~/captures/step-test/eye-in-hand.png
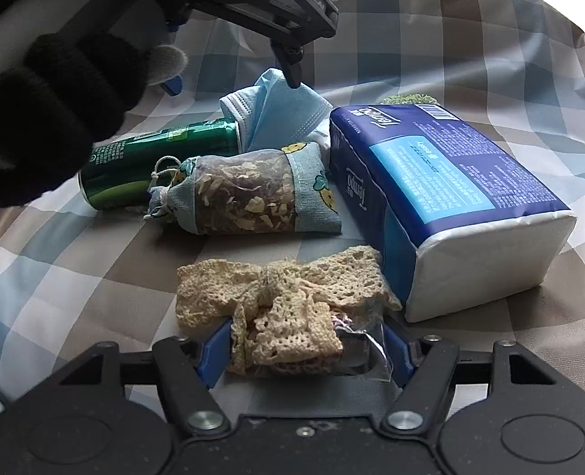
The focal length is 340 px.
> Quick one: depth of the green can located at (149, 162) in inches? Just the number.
9.8
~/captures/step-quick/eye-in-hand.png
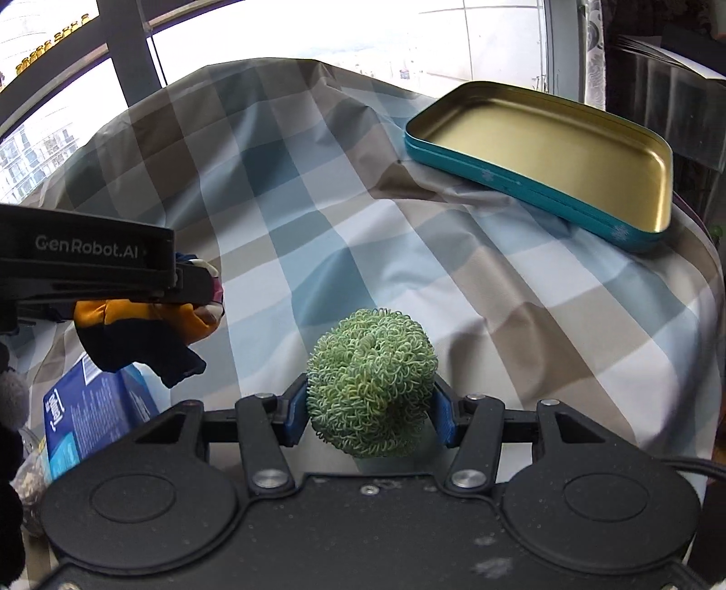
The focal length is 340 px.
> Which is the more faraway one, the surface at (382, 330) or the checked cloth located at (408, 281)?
checked cloth located at (408, 281)
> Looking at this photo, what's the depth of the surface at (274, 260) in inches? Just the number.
13.0
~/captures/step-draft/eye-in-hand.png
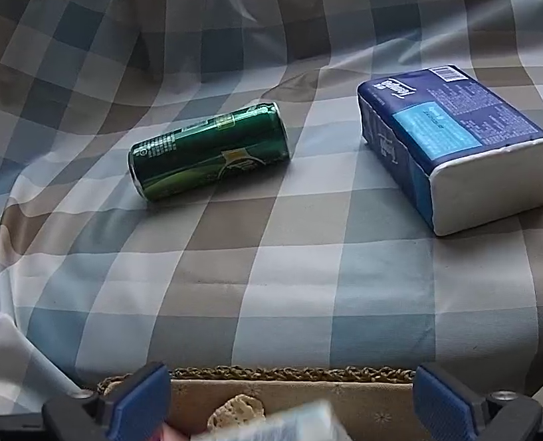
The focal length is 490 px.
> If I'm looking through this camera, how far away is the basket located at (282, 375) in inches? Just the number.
10.6
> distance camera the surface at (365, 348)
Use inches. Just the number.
11.3
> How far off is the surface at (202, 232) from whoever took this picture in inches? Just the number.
16.0
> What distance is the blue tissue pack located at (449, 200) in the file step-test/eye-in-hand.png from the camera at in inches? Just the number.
5.5
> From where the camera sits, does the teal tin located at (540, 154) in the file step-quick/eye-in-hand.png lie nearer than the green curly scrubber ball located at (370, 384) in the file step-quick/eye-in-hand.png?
No
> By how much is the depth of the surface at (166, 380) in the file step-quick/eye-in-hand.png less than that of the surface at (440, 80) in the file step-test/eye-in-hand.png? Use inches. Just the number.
10.2
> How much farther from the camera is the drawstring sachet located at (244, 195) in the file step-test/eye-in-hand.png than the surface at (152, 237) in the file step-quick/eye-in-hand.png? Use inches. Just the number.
5.0
